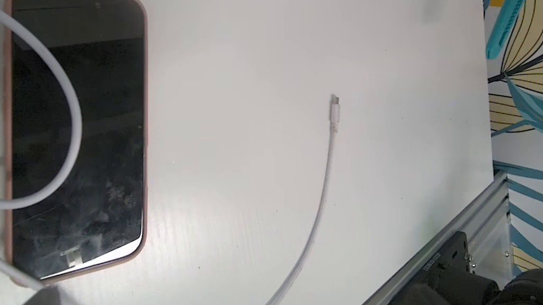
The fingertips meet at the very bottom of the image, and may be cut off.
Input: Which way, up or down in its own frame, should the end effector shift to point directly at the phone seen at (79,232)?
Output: down
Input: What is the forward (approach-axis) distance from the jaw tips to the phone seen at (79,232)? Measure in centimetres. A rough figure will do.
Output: 8 cm
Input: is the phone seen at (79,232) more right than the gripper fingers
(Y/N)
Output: N
